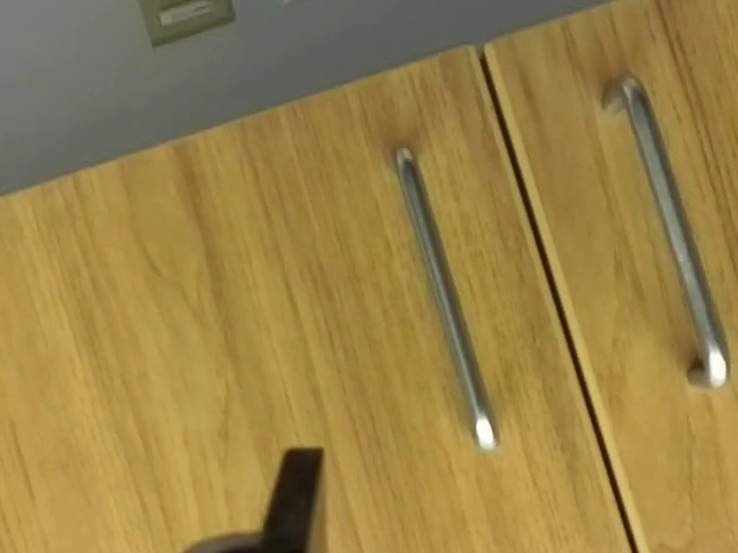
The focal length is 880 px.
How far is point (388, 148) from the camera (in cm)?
31.9
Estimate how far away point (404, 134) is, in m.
0.32
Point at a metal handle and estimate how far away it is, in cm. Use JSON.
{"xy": [627, 94], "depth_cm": 28.4}
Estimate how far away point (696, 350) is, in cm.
30.9
